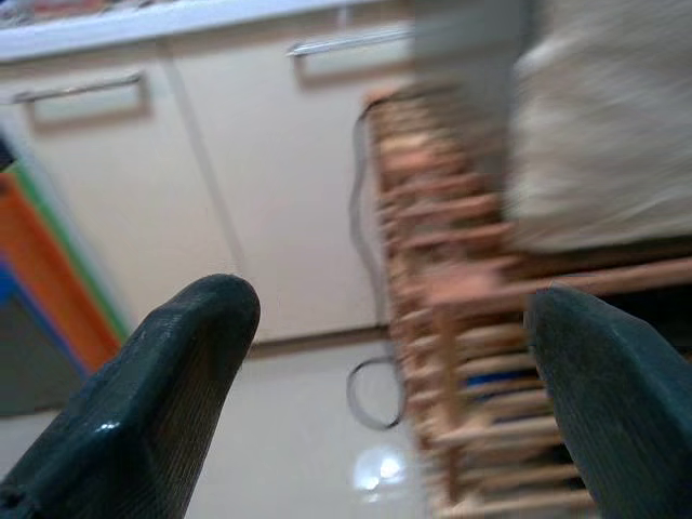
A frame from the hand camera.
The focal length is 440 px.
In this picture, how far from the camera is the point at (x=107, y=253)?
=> About 0.880 m from the camera.
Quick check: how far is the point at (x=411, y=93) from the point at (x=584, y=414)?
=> Around 0.645 m, point to point.
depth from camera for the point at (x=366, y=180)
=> Its depth is about 0.788 m.
